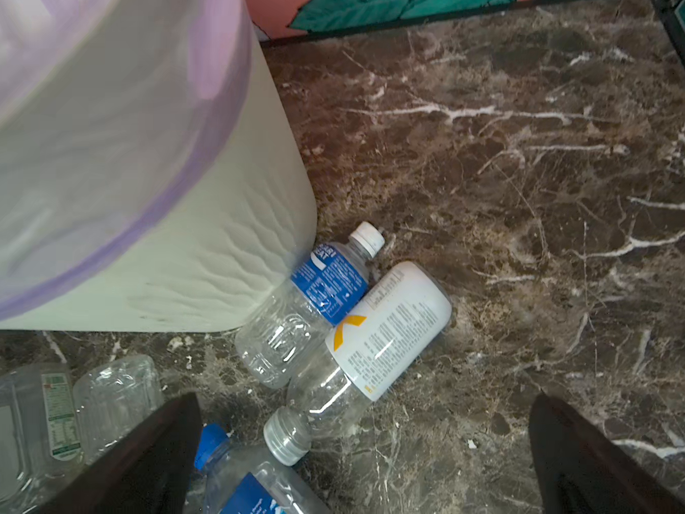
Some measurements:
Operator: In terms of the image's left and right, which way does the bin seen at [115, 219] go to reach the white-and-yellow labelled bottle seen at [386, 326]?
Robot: Right
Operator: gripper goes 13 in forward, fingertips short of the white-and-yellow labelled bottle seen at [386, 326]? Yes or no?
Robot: No
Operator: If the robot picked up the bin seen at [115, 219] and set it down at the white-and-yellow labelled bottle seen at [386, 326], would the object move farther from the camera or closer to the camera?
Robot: Farther
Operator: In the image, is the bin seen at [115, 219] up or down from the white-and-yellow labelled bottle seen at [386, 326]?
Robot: Up
